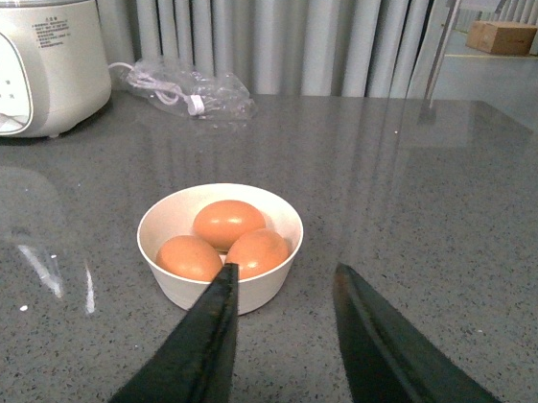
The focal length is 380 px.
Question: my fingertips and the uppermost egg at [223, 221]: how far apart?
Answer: 19.7 centimeters

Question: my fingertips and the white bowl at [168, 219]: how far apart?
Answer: 21.4 centimeters

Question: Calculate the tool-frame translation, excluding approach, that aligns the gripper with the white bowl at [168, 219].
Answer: 7.2 centimeters left / 10.2 centimeters down

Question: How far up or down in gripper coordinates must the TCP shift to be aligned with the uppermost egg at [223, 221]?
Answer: 9.9 centimeters down

